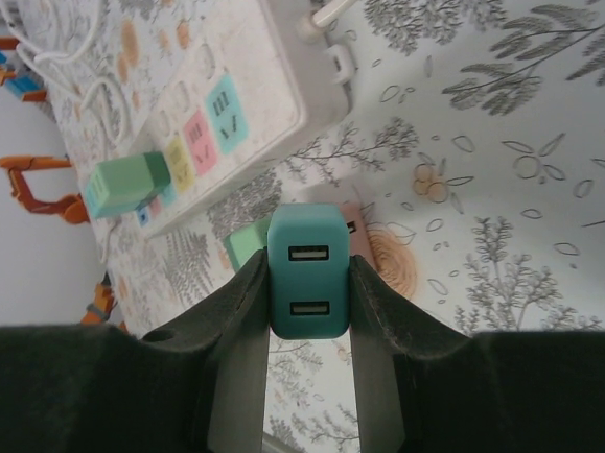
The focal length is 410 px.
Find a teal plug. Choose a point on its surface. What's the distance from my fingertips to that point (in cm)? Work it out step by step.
Where the fingertips would meet: at (311, 262), depth ≈ 14.9 cm
Teal plug: at (309, 275), depth ≈ 12.9 cm
Ahead = object depth − fingertip depth = 12.9 − 14.9 = -2.0 cm
Right of the fingertips ≈ 0.0 cm
Down from the fingertips ≈ 0.1 cm
Straight-line distance = √(ahead² + right² + down²) = √((-2.0)² + 0.0² + 0.1²) = 2.0 cm
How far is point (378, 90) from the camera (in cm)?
17.3
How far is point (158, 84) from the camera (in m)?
0.352
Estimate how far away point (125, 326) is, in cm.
82.1
